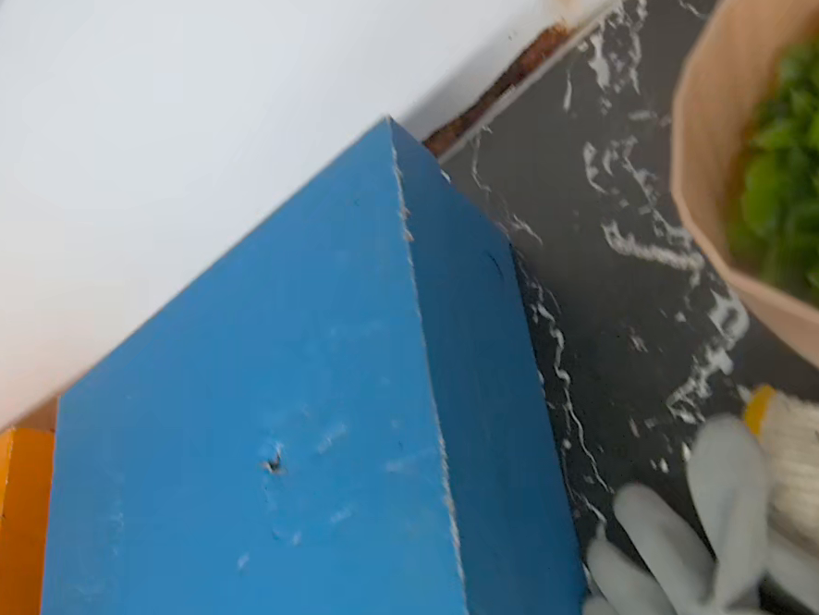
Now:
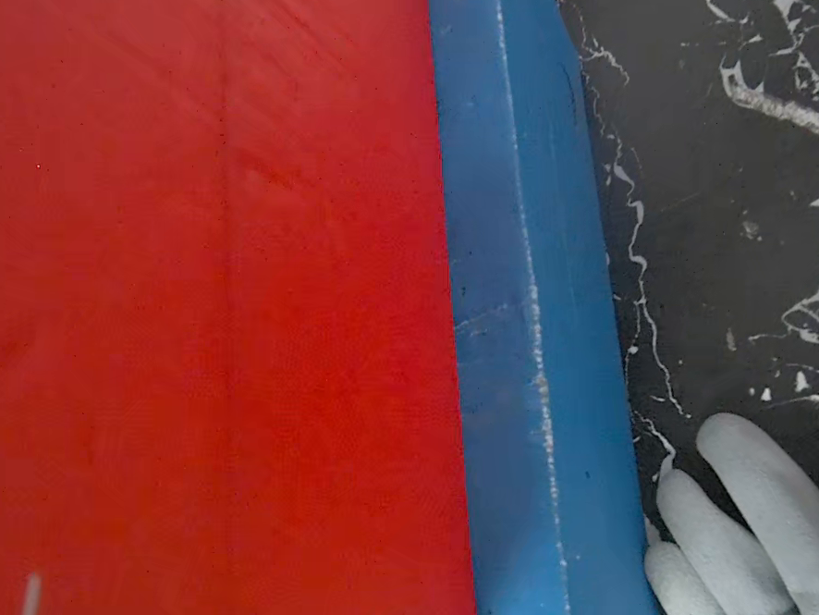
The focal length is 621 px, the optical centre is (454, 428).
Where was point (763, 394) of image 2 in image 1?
[661, 466]
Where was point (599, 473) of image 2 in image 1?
[517, 546]
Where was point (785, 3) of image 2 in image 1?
[640, 176]
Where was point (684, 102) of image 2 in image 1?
[581, 254]
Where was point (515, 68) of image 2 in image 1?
[422, 284]
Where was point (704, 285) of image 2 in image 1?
[611, 389]
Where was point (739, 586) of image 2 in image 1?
out of view
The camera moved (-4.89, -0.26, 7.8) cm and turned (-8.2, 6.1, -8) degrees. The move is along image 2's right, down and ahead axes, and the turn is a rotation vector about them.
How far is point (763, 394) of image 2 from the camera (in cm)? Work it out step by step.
Same point in image 1: (661, 466)
Lens distortion: small
Corrected for the turn = (661, 466) rotated by (8.2, -6.1, 8) degrees = (589, 400)
Shift in x = 589 - 763 = -174 px
Pixels from centre = 589 - 454 = 135 px
Depth = (focal length * move right - pixels from centre * move ahead) / shift = (621 * (-4.89) - 135 * 7.8) / (-174) = (-3036.69 - 1053) / (-174) = -4089.69 / (-174) = 23.5 cm
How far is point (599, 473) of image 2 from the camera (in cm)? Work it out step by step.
Same point in image 1: (517, 546)
Lens distortion: small
Corrected for the turn = (517, 546) rotated by (8.2, -6.1, 8) degrees = (440, 459)
Shift in x = 440 - 599 = -159 px
Pixels from centre = 440 - 454 = -14 px
Depth = (focal length * move right - pixels from centre * move ahead) / shift = (621 * (-4.89) - (-14) * 7.8) / (-159) = (-3036.69 - (-109.2)) / (-159) = -2927.49 / (-159) = 18.4 cm
